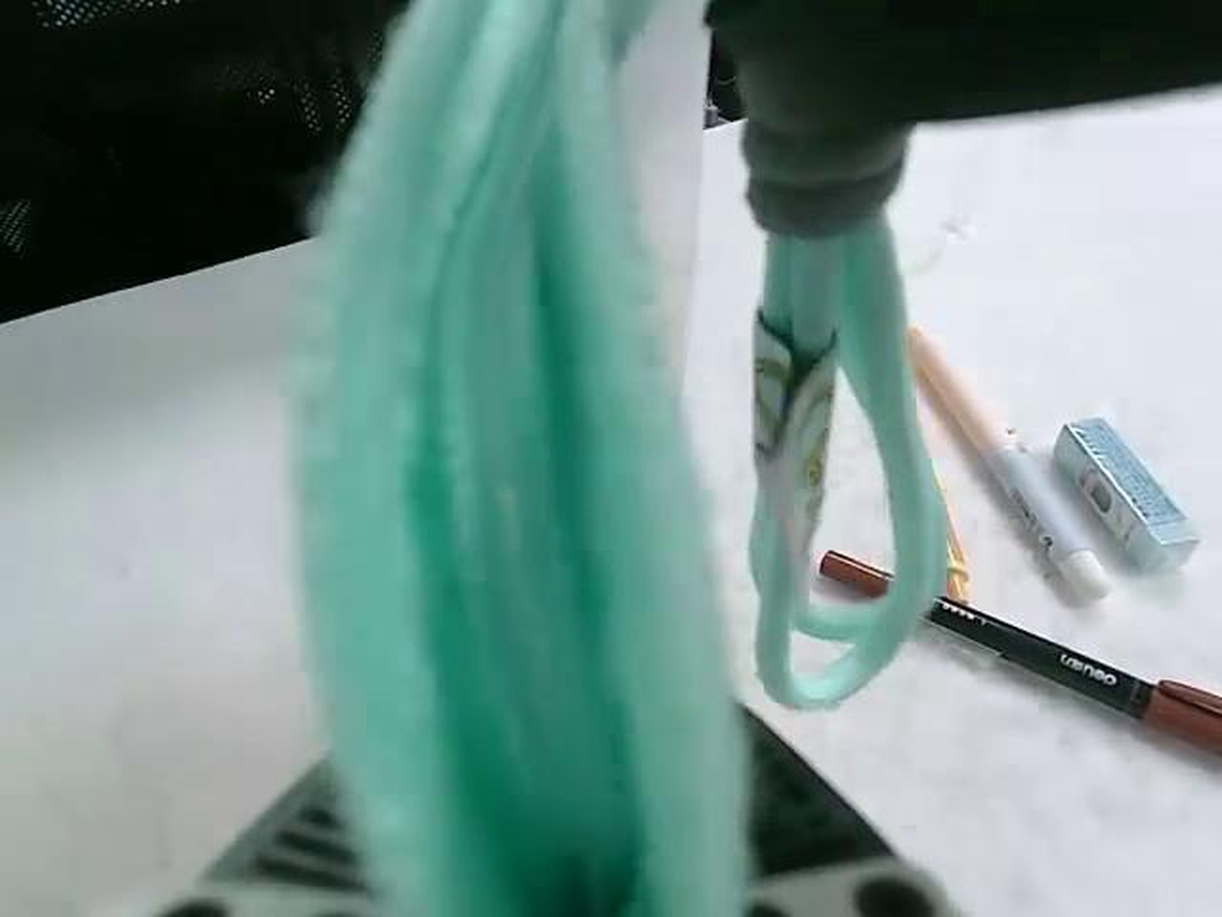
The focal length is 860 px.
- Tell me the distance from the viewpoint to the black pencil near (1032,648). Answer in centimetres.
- About 25.8 centimetres.
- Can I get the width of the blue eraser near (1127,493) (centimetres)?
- About 2.2 centimetres.
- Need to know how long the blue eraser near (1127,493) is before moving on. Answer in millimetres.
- About 61 millimetres.
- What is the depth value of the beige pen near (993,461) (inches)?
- About 12.6 inches.
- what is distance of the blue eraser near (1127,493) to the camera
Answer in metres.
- About 0.293 metres.
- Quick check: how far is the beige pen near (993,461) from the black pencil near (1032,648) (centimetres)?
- About 8.4 centimetres.
